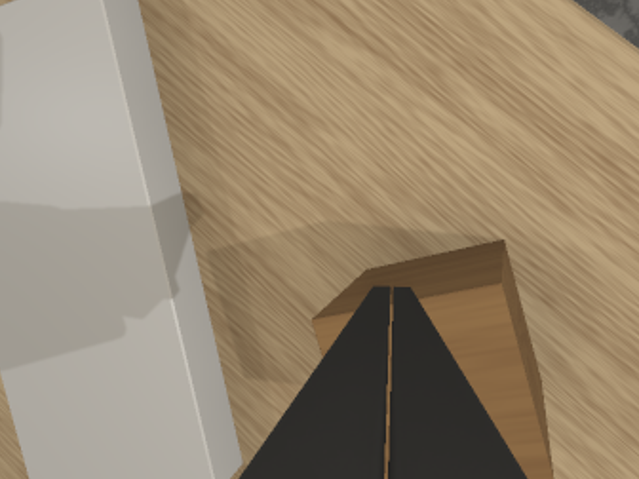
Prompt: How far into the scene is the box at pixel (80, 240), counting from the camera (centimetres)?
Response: 22.6

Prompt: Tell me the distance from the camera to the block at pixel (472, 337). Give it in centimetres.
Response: 12.8

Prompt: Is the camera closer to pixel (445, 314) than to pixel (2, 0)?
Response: Yes.

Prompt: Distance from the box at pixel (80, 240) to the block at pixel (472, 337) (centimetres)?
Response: 17.9

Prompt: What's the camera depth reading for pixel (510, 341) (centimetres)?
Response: 12.4

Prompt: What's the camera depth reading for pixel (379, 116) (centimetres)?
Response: 18.4

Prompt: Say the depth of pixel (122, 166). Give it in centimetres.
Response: 20.9

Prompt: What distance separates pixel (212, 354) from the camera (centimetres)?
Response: 23.3

